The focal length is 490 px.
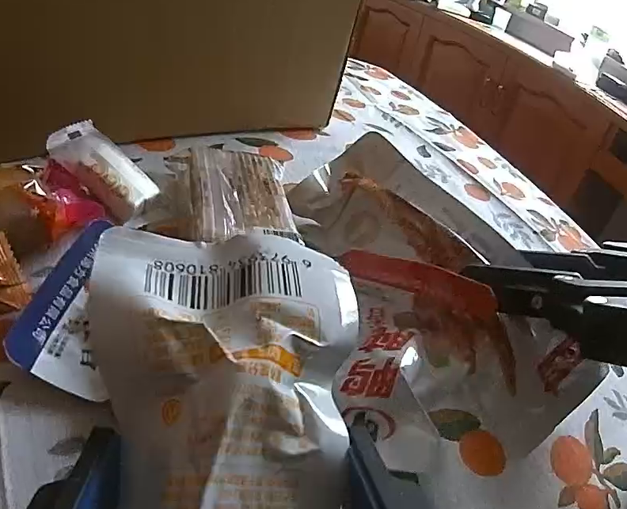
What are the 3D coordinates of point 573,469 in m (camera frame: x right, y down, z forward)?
(0.113, 0.084, 0.169)

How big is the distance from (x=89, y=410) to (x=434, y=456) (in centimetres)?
11.8

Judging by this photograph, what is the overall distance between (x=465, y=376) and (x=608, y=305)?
7.3 cm

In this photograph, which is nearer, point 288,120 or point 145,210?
point 145,210

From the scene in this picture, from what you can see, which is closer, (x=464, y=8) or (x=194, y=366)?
(x=194, y=366)

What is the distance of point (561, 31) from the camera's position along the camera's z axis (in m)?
1.50

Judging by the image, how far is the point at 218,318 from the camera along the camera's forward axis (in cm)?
10.8

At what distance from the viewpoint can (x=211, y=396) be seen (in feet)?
0.31

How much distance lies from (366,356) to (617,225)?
5.545ft

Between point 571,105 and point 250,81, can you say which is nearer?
point 250,81

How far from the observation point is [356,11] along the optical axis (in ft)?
0.93

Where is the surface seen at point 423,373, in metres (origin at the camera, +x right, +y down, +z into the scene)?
(0.043, 0.044, 0.180)

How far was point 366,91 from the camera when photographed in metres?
0.44

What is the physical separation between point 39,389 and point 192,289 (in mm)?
73

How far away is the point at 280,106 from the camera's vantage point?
12.02 inches

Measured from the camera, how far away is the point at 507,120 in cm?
141.9

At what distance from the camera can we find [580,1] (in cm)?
152.4

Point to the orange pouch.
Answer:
(228, 469)
